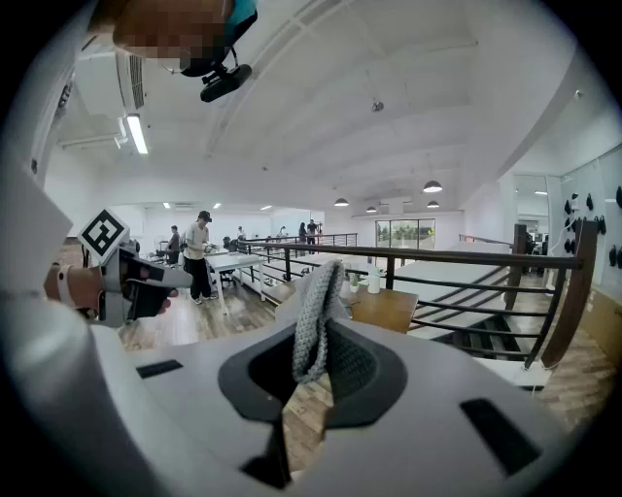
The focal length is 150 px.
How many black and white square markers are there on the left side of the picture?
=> There is one black and white square marker.
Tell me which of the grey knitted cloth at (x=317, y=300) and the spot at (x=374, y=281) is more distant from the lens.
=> the spot at (x=374, y=281)
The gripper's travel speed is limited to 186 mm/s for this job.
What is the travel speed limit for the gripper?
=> 186 mm/s.
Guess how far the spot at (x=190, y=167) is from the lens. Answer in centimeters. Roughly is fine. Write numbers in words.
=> two hundred eighty-seven centimetres
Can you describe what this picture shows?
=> A wide-angle view from a gripper holding a grey woven item in a bright white room with dark railings, tables, hanging lamps and a few people in the background.
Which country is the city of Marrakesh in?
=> Marrakesh is in Morocco.
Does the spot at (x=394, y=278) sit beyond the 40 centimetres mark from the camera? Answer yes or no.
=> yes
